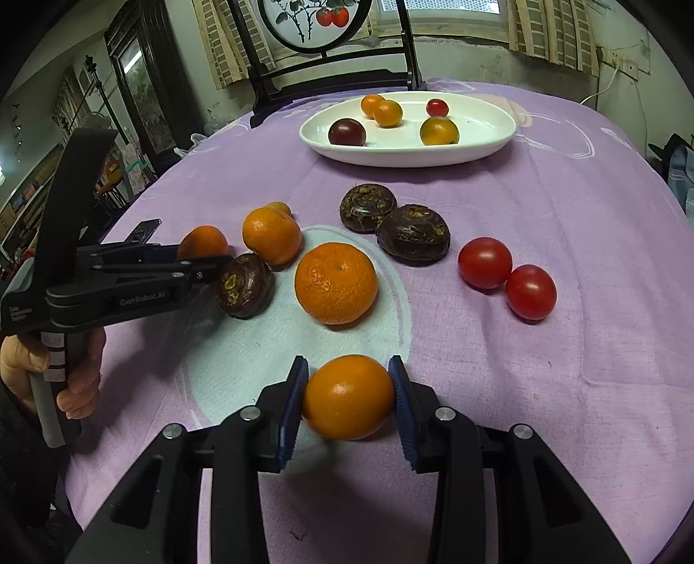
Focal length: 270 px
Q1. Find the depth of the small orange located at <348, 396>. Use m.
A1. 0.091 metres

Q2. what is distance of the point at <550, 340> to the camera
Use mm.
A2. 113 millimetres

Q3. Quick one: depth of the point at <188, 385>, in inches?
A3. 5.6 inches

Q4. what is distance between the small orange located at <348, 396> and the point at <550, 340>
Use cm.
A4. 11.2 centimetres

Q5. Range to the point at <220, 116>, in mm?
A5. 1205 millimetres

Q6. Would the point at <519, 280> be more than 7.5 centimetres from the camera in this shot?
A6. yes

